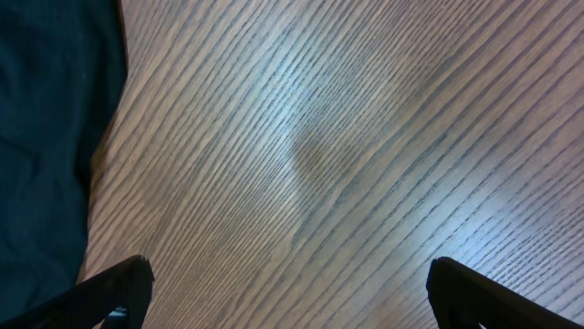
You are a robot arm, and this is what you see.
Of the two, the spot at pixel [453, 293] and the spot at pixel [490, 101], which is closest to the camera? The spot at pixel [453, 293]
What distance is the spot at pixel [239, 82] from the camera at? Roughly 20.9 centimetres
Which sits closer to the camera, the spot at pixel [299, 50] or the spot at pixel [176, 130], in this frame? The spot at pixel [299, 50]
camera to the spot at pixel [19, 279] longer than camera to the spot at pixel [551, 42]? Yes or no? Yes
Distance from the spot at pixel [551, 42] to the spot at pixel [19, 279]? Roughly 48.1 centimetres
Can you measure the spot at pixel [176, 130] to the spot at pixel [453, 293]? Roughly 20.7 centimetres
